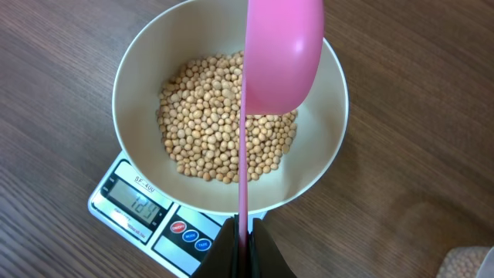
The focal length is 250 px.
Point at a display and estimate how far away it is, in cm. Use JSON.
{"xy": [134, 201], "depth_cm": 24.0}
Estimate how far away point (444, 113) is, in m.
0.293
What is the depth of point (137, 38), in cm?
18.4
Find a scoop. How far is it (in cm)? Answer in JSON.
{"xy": [285, 22], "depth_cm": 9.7}
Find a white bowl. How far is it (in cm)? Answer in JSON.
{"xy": [197, 30], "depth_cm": 21.4}
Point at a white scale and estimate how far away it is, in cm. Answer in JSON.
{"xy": [172, 232], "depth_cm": 23.6}
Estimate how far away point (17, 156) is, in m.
0.262
